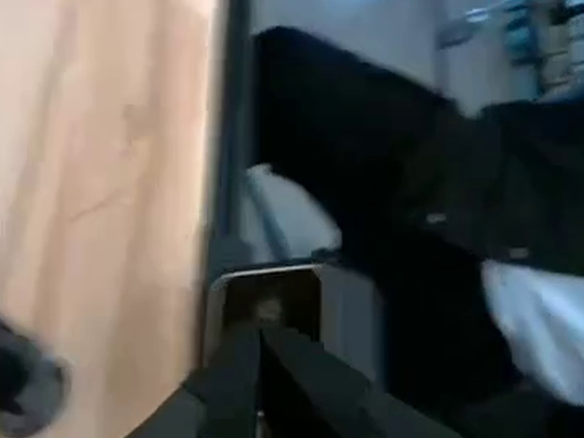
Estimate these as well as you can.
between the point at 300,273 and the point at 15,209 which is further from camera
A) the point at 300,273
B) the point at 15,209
A
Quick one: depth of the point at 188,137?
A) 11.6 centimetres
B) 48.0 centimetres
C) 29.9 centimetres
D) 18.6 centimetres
D
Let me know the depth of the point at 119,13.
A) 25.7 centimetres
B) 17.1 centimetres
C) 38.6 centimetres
B
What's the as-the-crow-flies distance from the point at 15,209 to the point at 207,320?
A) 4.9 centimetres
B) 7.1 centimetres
B
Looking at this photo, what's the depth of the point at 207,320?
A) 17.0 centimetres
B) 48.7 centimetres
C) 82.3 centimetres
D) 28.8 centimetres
A
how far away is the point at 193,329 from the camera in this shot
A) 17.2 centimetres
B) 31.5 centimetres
A
